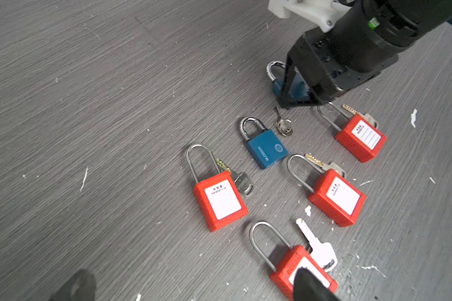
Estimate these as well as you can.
**Question:** The key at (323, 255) stays where it is. Does the blue padlock at (265, 147) need to move up or down in the image to get there?
**Answer:** Down

**Question:** Which lateral direction should the red padlock at (298, 259) be displaced in so that it is horizontally centred in the frame, the camera remaining stationary?
**Answer:** Left

**Question:** in the photo, does the blue padlock at (265, 147) have to go down or up to get to the red padlock at (298, 259)?
**Answer:** Down

